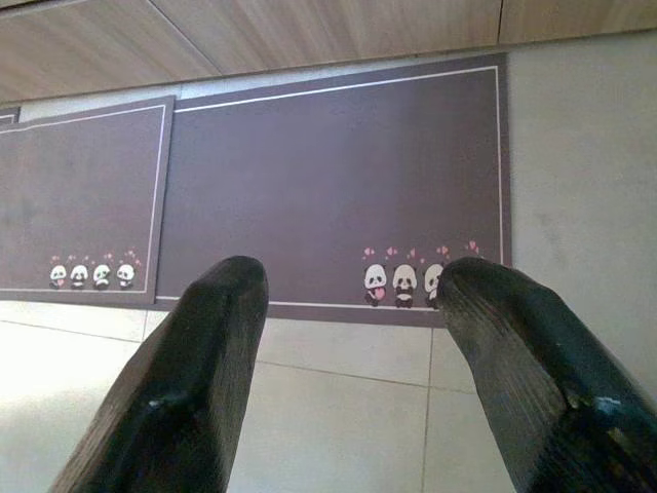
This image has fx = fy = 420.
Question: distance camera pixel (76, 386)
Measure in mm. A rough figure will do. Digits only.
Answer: 863

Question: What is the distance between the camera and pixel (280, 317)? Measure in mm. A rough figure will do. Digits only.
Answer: 735

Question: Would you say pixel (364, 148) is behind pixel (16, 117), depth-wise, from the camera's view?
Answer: no

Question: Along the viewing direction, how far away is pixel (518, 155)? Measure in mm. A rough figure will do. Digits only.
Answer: 648

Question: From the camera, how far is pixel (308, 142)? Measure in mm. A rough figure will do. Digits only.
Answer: 765

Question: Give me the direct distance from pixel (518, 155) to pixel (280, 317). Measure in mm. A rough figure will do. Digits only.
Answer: 479

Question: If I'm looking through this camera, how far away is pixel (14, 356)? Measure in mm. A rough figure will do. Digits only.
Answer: 933

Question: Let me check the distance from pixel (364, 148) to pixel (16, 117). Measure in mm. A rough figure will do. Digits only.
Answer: 957

